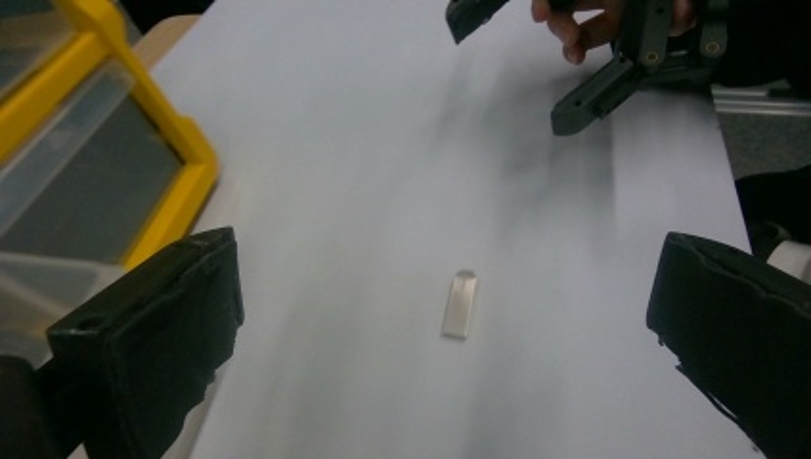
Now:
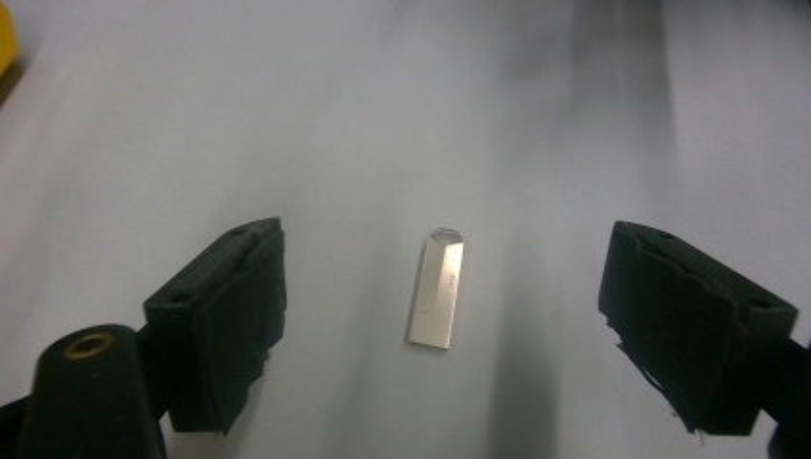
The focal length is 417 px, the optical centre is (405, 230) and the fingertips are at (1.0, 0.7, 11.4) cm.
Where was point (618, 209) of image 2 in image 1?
[577, 259]
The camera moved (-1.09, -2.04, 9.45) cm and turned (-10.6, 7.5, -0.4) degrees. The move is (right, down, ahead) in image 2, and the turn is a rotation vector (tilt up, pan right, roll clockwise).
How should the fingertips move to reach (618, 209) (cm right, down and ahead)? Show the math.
In image 1: (577, 259)
Lens distortion: small
Corrected for the turn = (577, 259) rotated by (10.6, -7.5, 0.4) degrees = (517, 183)
Parallax in x = 517 − 618 = -101 px
Pixels from centre = 517 − 405 = 112 px
Depth = (focal length × move right − pixels from centre × move ahead) ÷ parallax = (417 × (-1.09) − 112 × 9.45) ÷ (-101) = (-454.53 − 1058.4) ÷ (-101) = -1512.93 ÷ (-101) = 15.0 cm
Right of the camera = (x − centre x) × depth ÷ focal length = (618 − 405) × 15.0 ÷ 417 = 7.7 cm
Down from the camera = (y − centre y) × depth ÷ focal length = (209 − 230) × 15.0 ÷ 417 = -0.8 cm
Offset = (right, down, depth) − fingertips = (7.7, -0.8, 15.0) − (1.0, 0.7, 11.4) = (6.7, -1.5, 3.6) cm
If I closed now, would that point be between the fingertips? no
